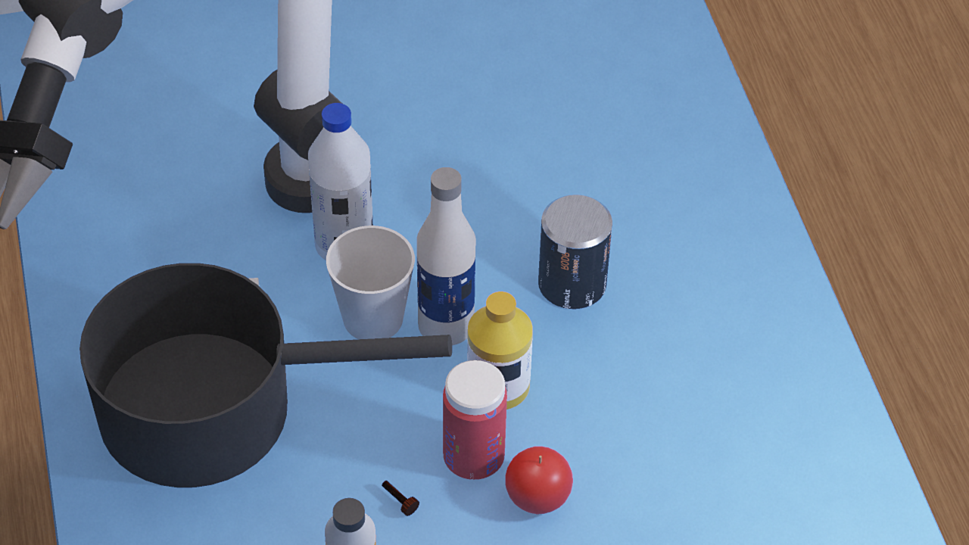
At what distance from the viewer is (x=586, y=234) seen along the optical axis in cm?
213.0

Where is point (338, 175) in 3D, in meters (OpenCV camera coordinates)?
(-0.152, -0.100, 2.131)

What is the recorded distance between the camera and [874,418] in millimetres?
2122

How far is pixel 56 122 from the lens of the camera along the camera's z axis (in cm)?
237.1

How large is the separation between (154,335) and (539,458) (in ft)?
1.454

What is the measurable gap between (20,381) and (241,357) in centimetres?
121.4

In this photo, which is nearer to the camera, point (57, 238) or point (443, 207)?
point (443, 207)

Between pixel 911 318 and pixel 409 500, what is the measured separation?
155.8 centimetres

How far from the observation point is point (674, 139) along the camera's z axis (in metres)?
2.367

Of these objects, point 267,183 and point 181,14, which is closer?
point 267,183

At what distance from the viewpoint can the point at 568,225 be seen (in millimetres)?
2137

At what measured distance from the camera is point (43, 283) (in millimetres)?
2220

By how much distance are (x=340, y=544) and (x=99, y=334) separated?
0.354 m

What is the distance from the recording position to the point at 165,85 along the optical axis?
2.411 metres

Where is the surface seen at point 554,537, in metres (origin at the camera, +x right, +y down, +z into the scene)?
(0.069, 0.260, 2.026)

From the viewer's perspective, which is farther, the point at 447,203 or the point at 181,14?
the point at 181,14

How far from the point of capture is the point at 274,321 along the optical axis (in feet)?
6.798
